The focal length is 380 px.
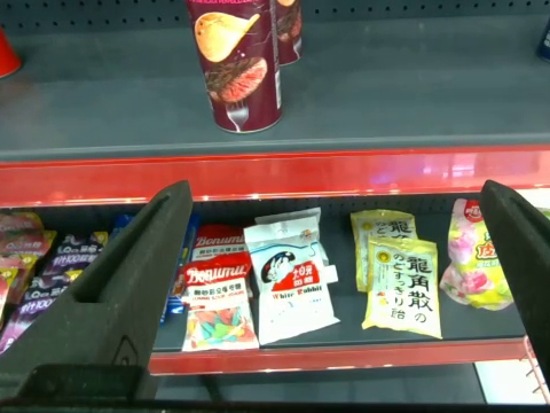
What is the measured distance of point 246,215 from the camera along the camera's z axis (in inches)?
32.36

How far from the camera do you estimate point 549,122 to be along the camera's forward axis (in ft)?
1.078

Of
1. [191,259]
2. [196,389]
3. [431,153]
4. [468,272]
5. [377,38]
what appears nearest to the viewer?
[431,153]

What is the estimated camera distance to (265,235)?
725mm

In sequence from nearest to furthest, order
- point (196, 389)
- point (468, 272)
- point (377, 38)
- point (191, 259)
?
point (377, 38), point (468, 272), point (191, 259), point (196, 389)

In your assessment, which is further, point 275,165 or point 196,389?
point 196,389

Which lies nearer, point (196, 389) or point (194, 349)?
point (194, 349)

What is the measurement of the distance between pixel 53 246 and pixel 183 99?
0.602m

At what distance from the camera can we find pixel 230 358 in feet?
2.116

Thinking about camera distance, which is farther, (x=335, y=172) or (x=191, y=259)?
(x=191, y=259)

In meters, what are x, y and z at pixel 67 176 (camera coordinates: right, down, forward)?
(-0.180, -0.026, 0.342)

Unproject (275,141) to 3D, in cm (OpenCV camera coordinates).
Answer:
(0.1, -5.6, 33.0)

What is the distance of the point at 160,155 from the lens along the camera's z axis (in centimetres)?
33.5

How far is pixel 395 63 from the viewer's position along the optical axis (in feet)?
1.406

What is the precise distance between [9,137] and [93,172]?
10.4 centimetres

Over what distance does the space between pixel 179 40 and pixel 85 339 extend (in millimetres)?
520

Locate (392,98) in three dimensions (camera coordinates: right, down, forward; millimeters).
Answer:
(120, -110, 374)

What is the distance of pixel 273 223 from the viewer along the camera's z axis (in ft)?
2.503

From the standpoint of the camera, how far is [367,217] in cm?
78.9

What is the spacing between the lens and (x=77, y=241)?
816mm

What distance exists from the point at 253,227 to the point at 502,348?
49.3cm

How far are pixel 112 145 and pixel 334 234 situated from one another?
1.726 feet

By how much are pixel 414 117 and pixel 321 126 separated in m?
0.089
